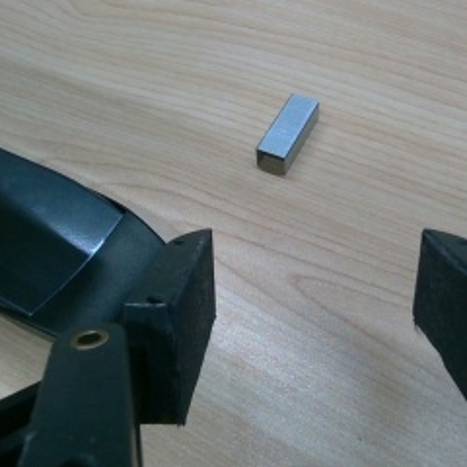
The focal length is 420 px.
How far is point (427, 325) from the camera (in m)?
0.094
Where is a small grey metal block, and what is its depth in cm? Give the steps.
Location: (281, 143)
Endpoints: (271, 125), (302, 142)
Span in pixels = √((302 − 271)² + (142 − 125)²) = 35 px
Physical span ≈ 1.4 cm
Distance from the camera = focal length × physical span ÷ span in pixels = 420 × 1.4 ÷ 35 = 16.8 cm
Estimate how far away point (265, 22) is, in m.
0.225
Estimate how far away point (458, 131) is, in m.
0.180
